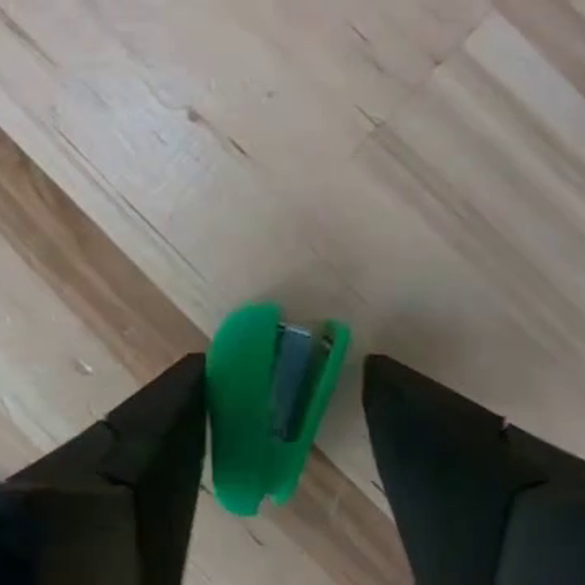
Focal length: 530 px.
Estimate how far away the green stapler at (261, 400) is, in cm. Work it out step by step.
True span ≈ 3.6 cm
Endpoints: (228, 511), (285, 324)
Apparent span = √((285 - 228)² + (511 - 324)²) = 195 px
Distance from the camera = focal length · true span / apparent span = 530 · 3.6 / 195 = 9.8 cm
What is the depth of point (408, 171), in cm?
10.5
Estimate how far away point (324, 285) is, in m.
0.108
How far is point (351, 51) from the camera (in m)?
0.105
